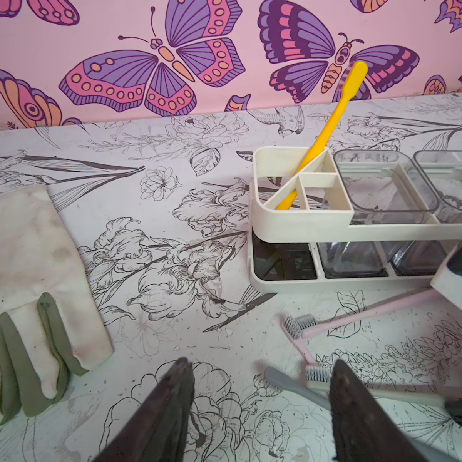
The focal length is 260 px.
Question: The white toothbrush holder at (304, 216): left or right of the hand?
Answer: Right.

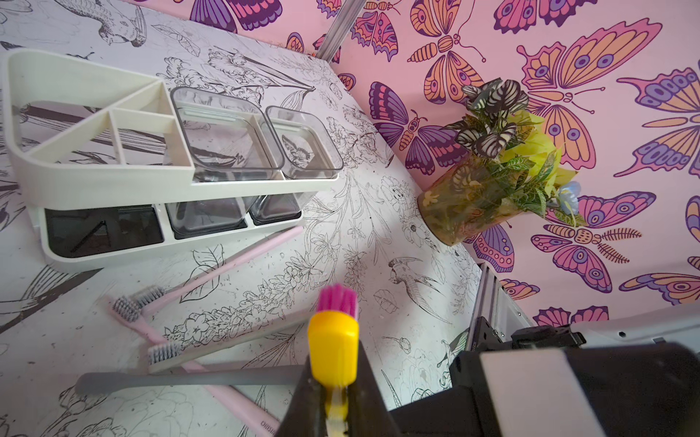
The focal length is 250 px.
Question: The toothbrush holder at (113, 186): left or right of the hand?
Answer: Left.

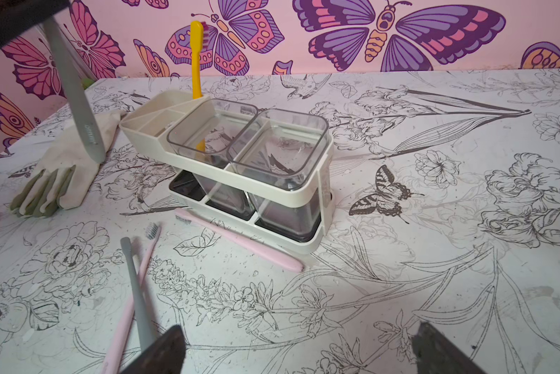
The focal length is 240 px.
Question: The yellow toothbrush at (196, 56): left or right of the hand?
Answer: Left.

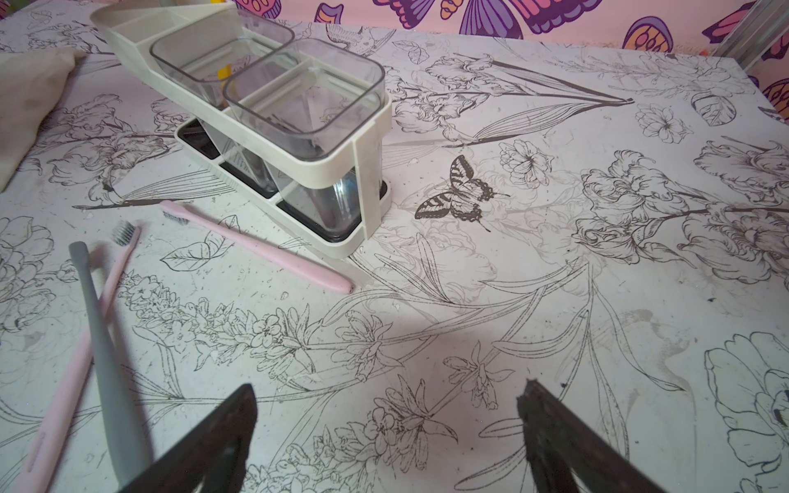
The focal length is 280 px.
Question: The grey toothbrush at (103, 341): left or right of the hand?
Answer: Left.

